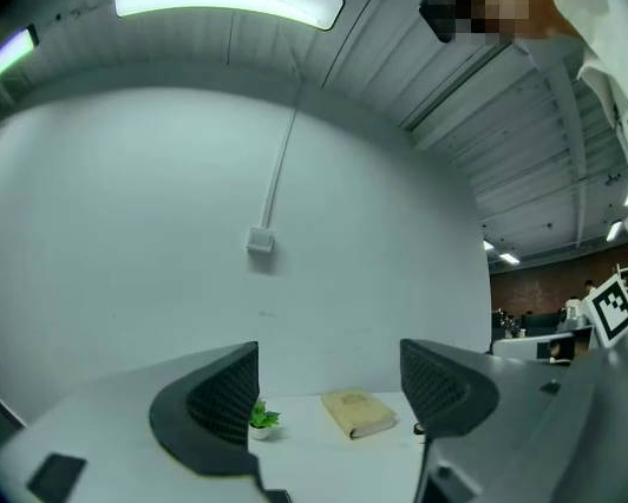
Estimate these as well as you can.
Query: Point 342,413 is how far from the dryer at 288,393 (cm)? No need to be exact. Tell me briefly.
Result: The camera can't see the dryer from here.
